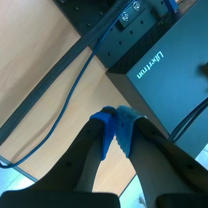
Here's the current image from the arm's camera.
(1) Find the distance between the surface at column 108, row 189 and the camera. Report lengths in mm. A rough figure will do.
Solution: Roughly 379 millimeters.
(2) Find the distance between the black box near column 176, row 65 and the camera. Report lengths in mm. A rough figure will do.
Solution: Roughly 292 millimeters.
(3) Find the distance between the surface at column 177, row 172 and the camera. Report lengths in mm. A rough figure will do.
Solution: Roughly 65 millimeters.
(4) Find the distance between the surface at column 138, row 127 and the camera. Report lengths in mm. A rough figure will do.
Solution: Roughly 96 millimeters.
